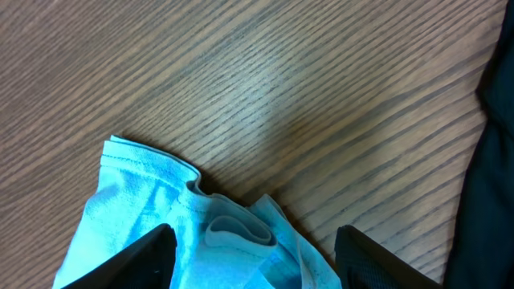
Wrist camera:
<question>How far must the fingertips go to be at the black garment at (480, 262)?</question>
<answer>Distance is 147 millimetres.</answer>
